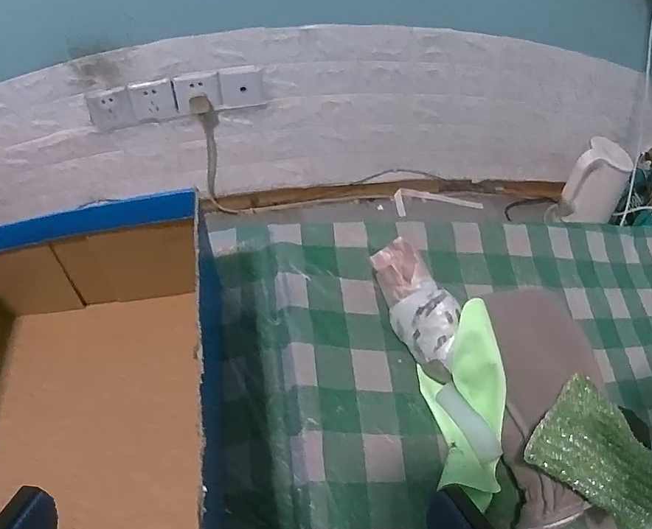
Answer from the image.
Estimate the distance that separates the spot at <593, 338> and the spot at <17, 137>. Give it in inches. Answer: About 40.4 in
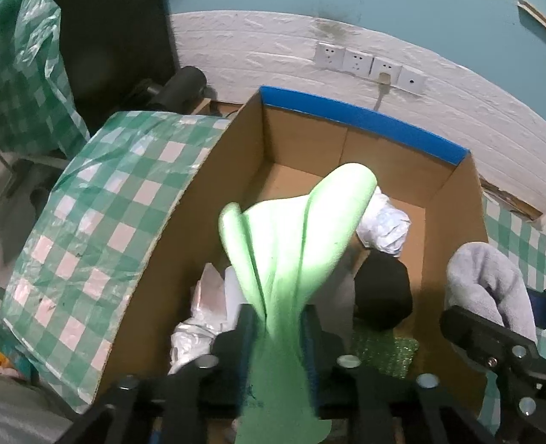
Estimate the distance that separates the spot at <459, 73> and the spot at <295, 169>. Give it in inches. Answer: About 26.6 in
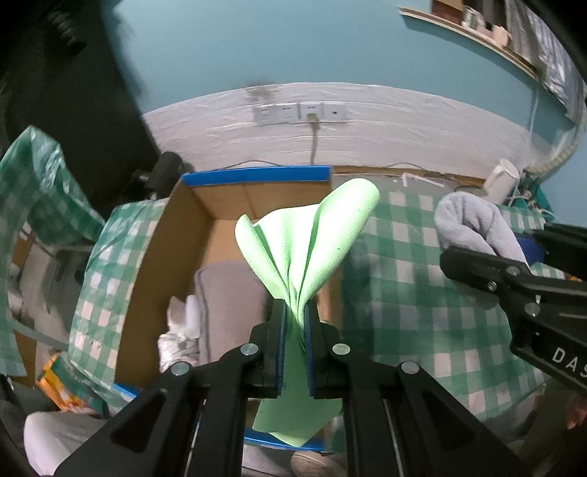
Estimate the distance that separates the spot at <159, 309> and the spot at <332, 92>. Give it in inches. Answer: About 31.8 in
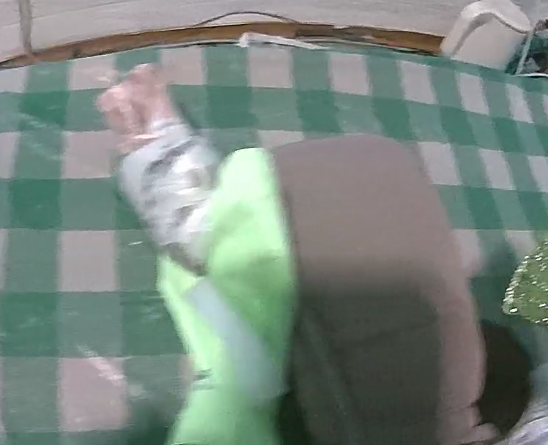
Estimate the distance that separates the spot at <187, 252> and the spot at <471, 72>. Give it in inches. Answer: About 12.2 in
